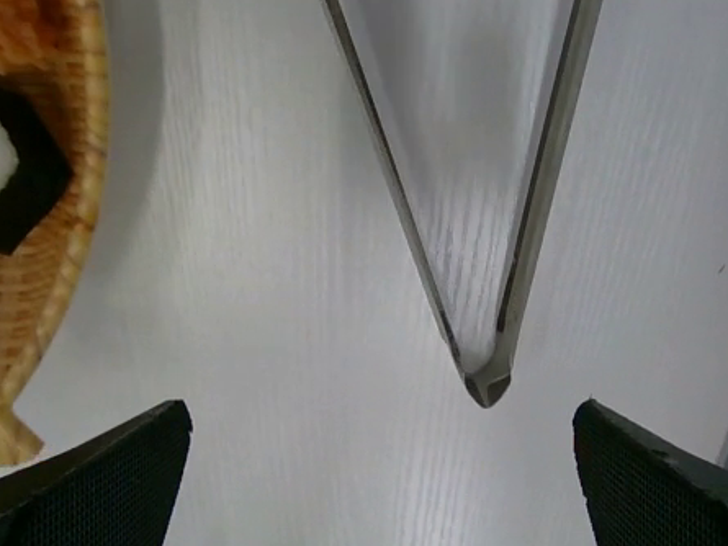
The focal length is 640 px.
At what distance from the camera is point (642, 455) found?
0.345 ft

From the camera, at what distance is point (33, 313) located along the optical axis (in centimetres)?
21.9

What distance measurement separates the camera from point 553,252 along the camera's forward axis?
24.2 centimetres

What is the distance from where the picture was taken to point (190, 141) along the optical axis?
0.231m

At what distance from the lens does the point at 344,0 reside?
21.1cm

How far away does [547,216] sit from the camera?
0.775 ft

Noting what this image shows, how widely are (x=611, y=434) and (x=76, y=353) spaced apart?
8.80 inches

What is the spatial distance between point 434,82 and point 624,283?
0.106 metres

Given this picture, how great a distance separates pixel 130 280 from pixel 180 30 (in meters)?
0.095

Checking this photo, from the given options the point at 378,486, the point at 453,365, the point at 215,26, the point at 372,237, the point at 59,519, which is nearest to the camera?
the point at 59,519

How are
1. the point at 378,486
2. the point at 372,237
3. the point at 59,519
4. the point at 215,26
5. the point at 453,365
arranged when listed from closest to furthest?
the point at 59,519 → the point at 215,26 → the point at 372,237 → the point at 453,365 → the point at 378,486

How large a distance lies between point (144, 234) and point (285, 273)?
5.4 centimetres

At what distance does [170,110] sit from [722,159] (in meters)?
0.194

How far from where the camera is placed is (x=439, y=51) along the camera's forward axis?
0.216 meters

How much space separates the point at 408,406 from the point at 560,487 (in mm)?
85

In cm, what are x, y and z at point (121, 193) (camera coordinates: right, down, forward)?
(-8.8, -2.9, 24.0)

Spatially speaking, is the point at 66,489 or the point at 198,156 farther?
the point at 198,156

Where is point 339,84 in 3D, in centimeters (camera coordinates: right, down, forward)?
(-0.8, -6.3, 22.1)

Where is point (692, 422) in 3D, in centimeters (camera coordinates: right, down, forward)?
(14.5, 6.6, 27.1)

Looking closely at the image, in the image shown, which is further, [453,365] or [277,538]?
[277,538]

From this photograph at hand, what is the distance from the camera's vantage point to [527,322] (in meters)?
0.255

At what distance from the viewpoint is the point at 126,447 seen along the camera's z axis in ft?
0.372
